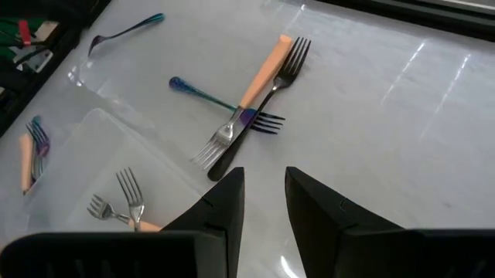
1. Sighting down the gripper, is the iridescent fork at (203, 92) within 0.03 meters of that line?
nope
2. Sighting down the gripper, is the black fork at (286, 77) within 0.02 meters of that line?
nope
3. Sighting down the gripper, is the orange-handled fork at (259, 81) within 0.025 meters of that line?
yep
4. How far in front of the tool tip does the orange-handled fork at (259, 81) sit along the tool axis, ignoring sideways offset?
0.230 meters
